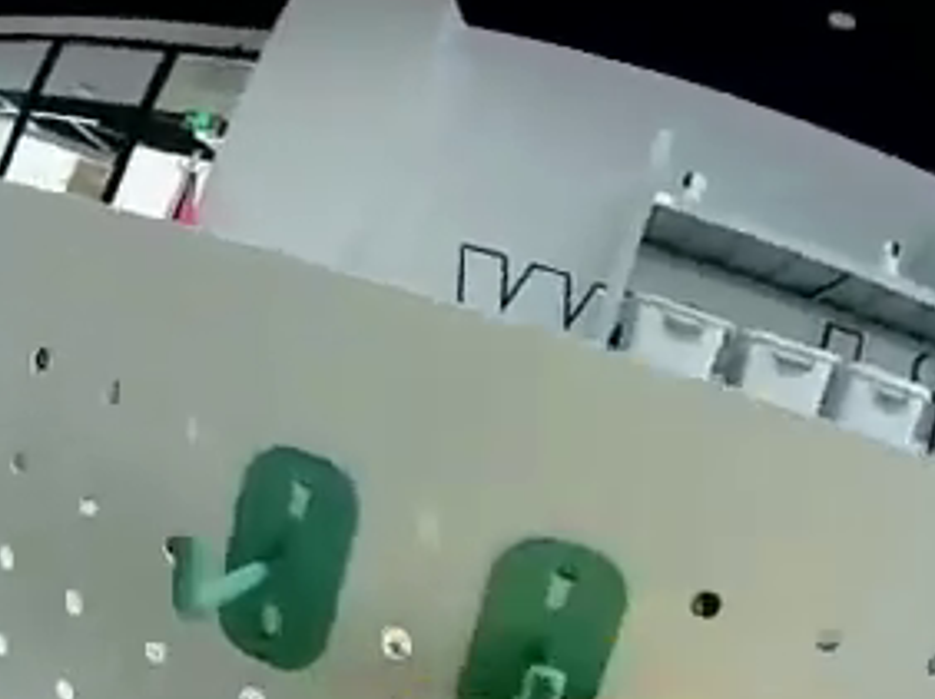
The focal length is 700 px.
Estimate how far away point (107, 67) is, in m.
3.32
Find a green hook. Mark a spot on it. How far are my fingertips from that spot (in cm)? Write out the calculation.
Where the fingertips would meet: pixel (587, 680), depth ≈ 12.8 cm
Green hook: pixel (542, 637), depth ≈ 12.0 cm
Ahead = object depth - fingertip depth = 12.0 - 12.8 = -0.8 cm
Right of the fingertips ≈ -0.9 cm
Down from the fingertips ≈ -1.2 cm
Total distance = sqrt(ahead^2 + right^2 + down^2) = sqrt((-0.8)^2 + (-0.9)^2 + (-1.2)^2) = 1.7 cm
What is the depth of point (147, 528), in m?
0.13
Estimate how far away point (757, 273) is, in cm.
240.3
